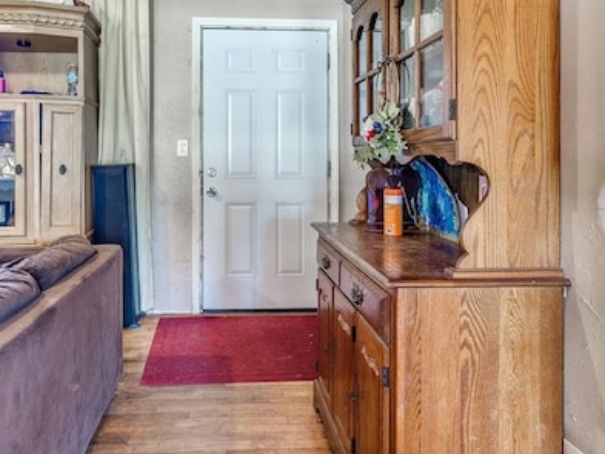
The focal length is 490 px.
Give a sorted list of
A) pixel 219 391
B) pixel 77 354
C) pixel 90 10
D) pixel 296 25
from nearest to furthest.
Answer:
pixel 77 354
pixel 219 391
pixel 90 10
pixel 296 25

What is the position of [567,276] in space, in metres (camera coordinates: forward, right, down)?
(1.35, 0.64, 0.12)

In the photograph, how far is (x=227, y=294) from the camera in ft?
11.6

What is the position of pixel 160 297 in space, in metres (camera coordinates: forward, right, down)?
(3.47, -1.03, 0.51)

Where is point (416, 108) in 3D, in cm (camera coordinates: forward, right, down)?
(157, 34, -37)

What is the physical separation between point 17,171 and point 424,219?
2.30m

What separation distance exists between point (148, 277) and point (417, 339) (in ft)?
8.23

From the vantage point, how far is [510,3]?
1.28m

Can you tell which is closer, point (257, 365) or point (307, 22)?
point (257, 365)

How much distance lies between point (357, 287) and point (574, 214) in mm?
587

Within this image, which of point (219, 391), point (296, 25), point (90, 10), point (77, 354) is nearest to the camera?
point (77, 354)

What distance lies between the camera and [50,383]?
1339 millimetres

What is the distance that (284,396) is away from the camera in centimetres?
240

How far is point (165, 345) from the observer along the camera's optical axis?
2.90 m

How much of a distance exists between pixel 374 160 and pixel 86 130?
1.90 metres

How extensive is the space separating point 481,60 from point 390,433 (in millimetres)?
949

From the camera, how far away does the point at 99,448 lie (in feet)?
6.17

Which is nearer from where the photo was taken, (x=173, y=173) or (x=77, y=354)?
(x=77, y=354)

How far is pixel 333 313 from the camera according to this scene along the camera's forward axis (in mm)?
1909

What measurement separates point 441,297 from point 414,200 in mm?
961

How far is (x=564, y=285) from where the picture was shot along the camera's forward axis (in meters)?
1.34

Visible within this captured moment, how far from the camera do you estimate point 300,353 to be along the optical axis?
2924 millimetres

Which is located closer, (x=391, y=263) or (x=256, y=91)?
(x=391, y=263)
